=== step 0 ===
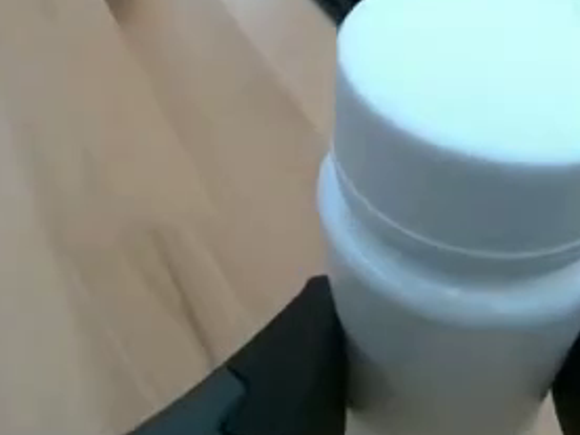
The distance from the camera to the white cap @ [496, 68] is 65 millimeters.
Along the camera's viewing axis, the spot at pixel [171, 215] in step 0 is 199 millimeters out.
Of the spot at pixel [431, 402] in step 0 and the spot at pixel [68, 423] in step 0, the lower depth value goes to the spot at pixel [431, 402] in step 0.
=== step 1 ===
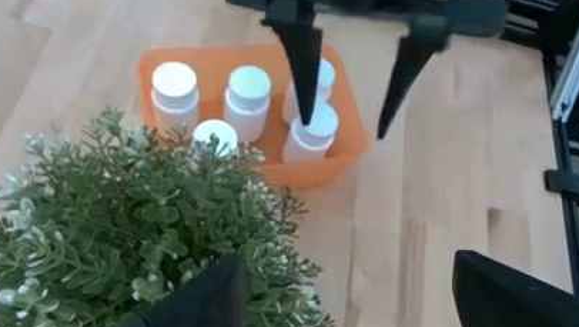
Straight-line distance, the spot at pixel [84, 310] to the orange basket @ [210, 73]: 319 millimeters.
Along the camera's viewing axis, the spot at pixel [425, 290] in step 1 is 416 millimeters out.
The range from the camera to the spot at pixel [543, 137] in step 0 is 59 millimeters.
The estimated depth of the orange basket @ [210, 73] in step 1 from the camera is 460 millimeters.
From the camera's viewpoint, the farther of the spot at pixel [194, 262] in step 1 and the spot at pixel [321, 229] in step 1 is the spot at pixel [321, 229] in step 1.
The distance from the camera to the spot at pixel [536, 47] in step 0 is 68 millimeters.
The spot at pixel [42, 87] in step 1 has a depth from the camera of 445 millimeters.
